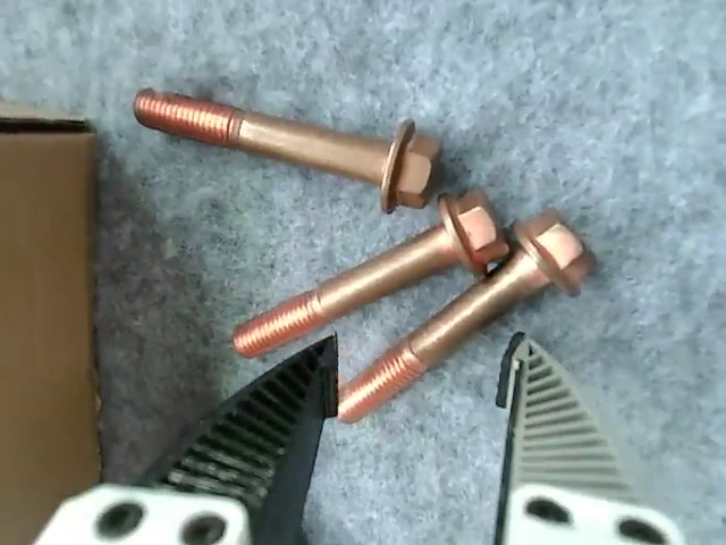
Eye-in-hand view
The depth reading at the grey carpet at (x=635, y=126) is 11 centimeters.
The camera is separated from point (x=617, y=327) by 12 centimeters.
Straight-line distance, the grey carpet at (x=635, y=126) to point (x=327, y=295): 7 centimeters.
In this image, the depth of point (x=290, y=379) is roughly 11 centimeters.
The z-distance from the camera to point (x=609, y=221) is 11 centimeters.
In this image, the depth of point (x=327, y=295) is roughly 12 centimeters.
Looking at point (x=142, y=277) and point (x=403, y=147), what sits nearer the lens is point (x=403, y=147).
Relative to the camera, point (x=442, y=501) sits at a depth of 14 centimeters.
